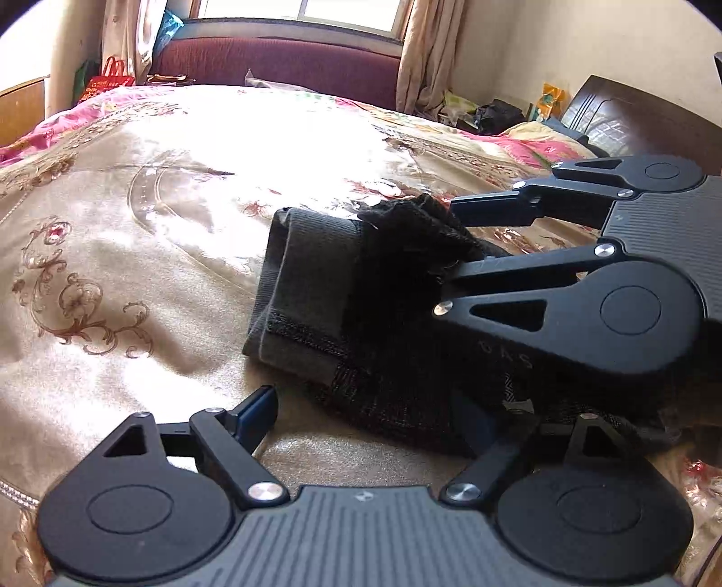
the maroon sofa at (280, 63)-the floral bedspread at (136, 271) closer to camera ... The floral bedspread
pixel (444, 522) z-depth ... 5 cm
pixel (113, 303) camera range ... 16 cm
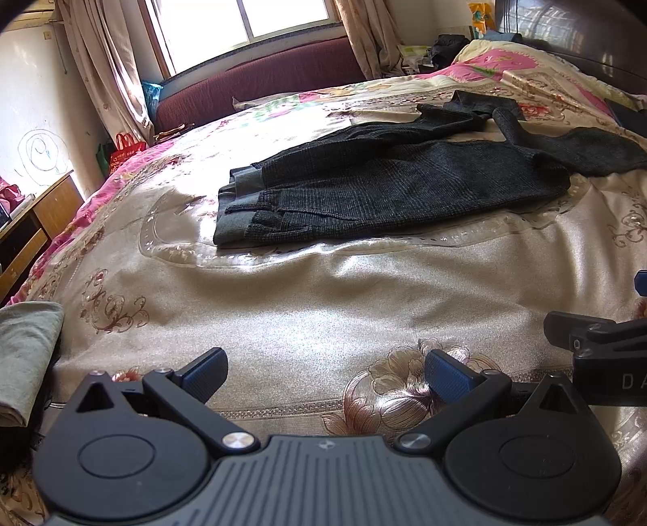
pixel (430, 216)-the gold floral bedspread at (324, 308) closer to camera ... The gold floral bedspread at (324, 308)
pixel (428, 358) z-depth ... 13 cm
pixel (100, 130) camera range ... 173 cm
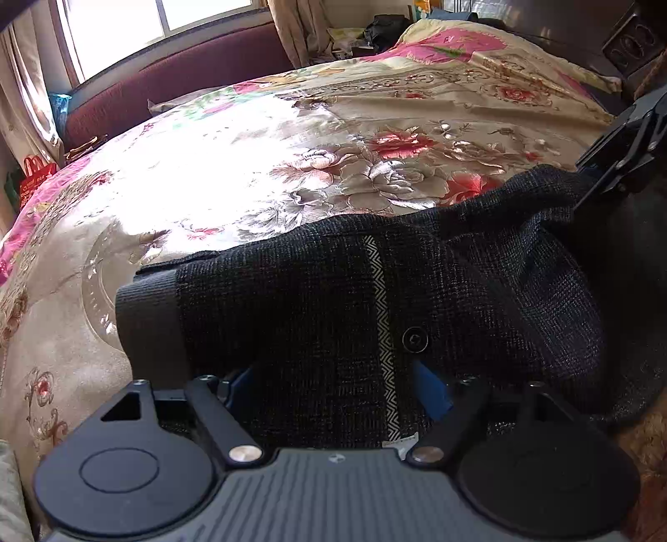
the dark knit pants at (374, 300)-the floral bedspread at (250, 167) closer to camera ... The dark knit pants
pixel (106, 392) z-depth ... 16 cm
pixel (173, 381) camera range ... 14 cm
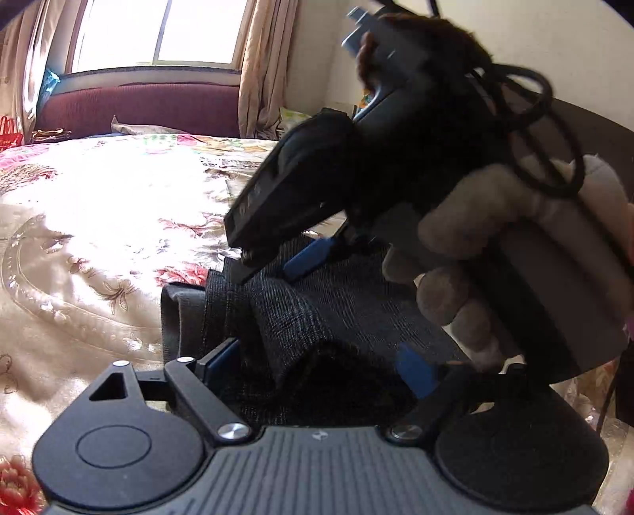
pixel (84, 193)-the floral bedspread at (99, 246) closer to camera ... The floral bedspread at (99, 246)
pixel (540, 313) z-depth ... 8 cm
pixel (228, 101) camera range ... 181 cm
